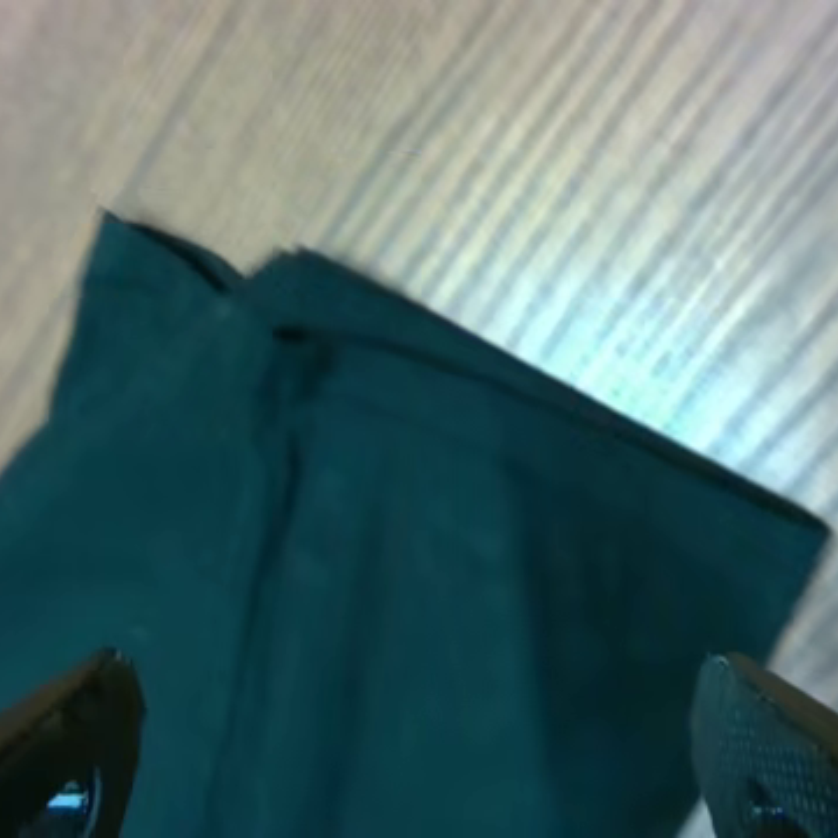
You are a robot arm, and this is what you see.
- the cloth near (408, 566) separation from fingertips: 12 centimetres.
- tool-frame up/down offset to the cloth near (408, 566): Down by 6 centimetres.
